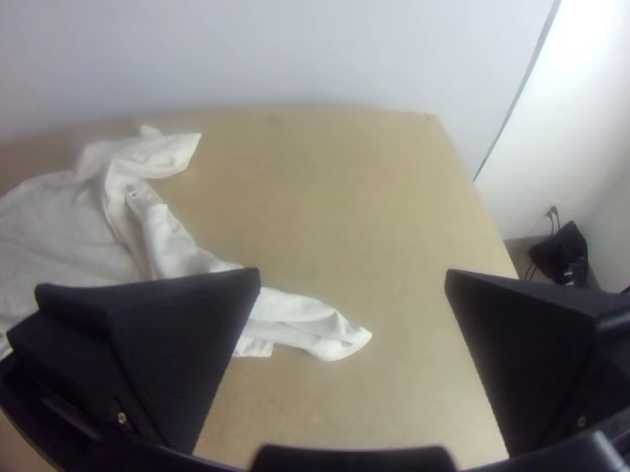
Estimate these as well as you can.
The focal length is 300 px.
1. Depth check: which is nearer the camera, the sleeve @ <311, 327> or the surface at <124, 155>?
The sleeve @ <311, 327>, I think.
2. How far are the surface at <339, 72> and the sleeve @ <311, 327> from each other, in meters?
0.508 m or so.
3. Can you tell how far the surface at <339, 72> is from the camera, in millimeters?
Maybe 556 mm.
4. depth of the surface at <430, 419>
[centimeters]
The surface at <430, 419> sits about 23.7 cm away.
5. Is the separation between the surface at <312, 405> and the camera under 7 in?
no
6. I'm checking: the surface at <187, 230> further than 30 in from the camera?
no
